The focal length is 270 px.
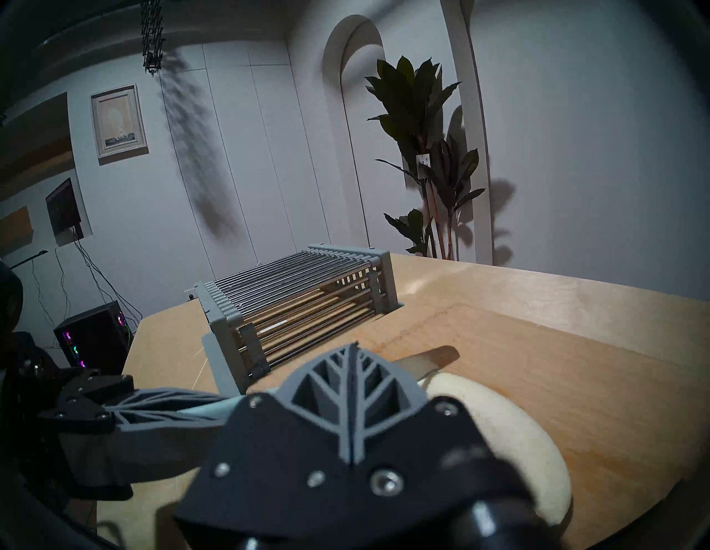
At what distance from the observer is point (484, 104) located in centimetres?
135.7

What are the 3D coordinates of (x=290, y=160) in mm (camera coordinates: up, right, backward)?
(1107, -575, -2511)

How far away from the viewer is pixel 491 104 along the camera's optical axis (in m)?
1.327

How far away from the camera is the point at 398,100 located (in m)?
1.251

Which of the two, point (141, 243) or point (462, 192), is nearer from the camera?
point (462, 192)

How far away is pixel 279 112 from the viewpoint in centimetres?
238.6

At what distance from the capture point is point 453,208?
148.3 cm

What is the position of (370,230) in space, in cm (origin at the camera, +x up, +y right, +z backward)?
(43.5, 18.3, -259.0)

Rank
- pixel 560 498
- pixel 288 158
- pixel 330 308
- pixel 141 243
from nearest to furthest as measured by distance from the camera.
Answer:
1. pixel 560 498
2. pixel 330 308
3. pixel 141 243
4. pixel 288 158

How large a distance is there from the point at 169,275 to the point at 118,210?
2.147 feet

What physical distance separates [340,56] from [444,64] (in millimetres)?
1267

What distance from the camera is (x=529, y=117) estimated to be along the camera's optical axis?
1.193 meters

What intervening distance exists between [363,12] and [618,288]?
2.169 metres

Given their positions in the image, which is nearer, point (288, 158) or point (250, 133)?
point (250, 133)

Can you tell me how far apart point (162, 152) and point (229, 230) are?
825 millimetres

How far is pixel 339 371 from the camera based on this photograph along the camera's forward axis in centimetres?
8.8

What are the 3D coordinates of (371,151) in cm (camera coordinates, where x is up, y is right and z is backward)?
(104.2, 17.0, -220.6)

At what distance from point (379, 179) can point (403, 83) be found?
3.437 feet

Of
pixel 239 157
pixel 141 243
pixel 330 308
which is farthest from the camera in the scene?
pixel 239 157

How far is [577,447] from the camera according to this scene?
127 mm

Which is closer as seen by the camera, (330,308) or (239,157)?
(330,308)

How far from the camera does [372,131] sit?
6.967 feet

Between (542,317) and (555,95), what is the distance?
1383mm
